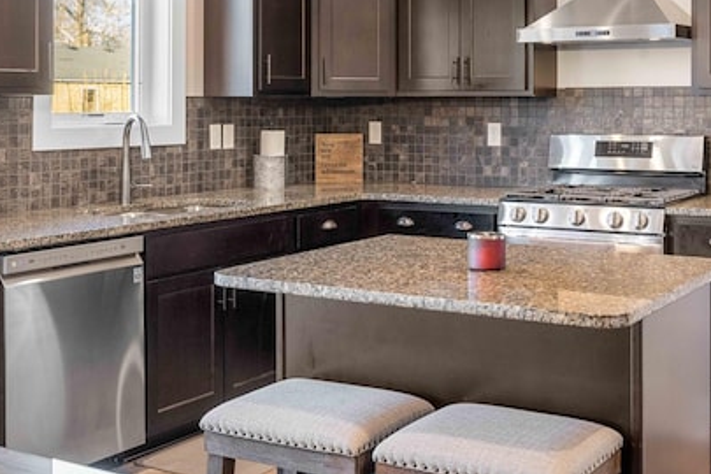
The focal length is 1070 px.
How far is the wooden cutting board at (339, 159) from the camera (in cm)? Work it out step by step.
Opposite edges: (339, 133), (339, 186)
Physical size ≈ 29.2 cm
Size in the image = 186 - 133 = 53 px
Distance = focal length × physical size / size in the image = 1070 × 29.2 / 53 = 589.5 cm
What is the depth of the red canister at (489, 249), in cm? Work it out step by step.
Opposite edges: (486, 231), (486, 271)
Physical size ≈ 10.4 cm
Size in the image = 271 - 231 = 40 px
Distance = focal length × physical size / size in the image = 1070 × 10.4 / 40 = 278.2 cm
